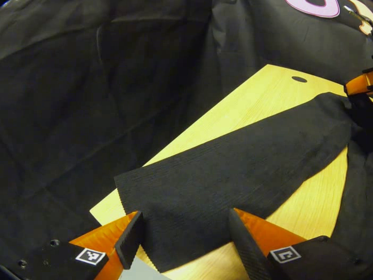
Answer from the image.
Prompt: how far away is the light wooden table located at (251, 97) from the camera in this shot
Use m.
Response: 0.335 m

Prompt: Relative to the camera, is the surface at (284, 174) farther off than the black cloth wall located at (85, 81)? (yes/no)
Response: No

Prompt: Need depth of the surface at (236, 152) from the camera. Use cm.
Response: 20.6 cm

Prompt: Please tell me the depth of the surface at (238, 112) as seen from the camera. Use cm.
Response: 29.4 cm

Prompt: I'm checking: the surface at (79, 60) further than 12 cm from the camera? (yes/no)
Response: Yes

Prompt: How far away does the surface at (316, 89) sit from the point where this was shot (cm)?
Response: 35.3 cm

